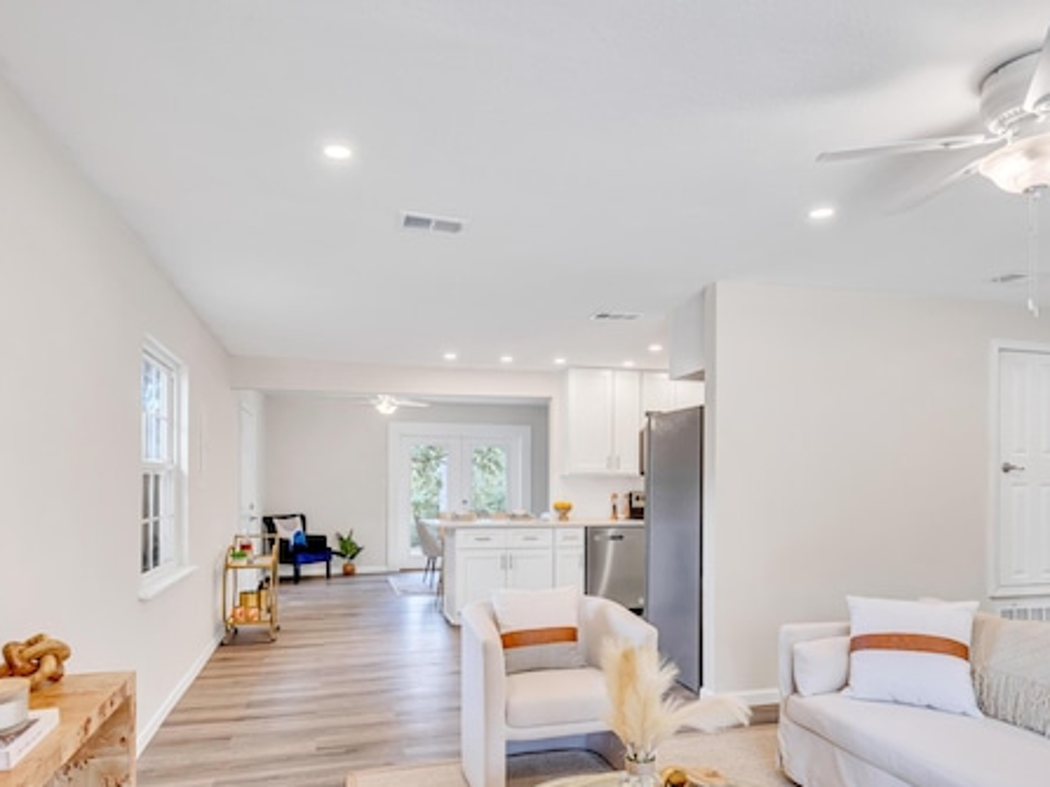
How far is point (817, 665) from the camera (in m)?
2.64
